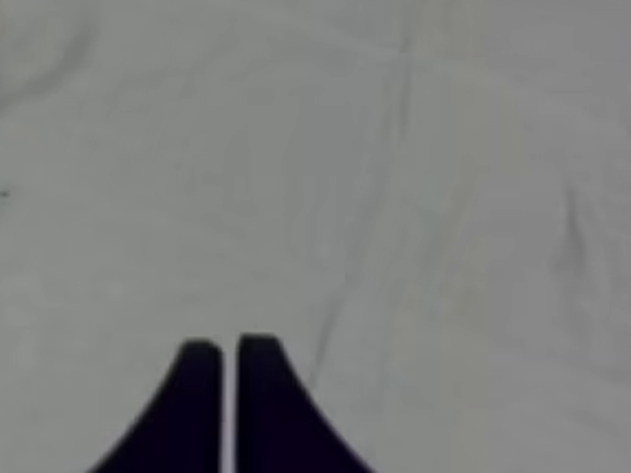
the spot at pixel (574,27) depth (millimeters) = 509
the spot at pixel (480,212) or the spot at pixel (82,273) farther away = spot at pixel (480,212)
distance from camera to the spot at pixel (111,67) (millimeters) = 381
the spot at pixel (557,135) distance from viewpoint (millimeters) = 433
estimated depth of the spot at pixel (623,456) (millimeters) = 318
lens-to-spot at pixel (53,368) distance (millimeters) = 280
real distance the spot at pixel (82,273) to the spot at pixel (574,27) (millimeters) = 351
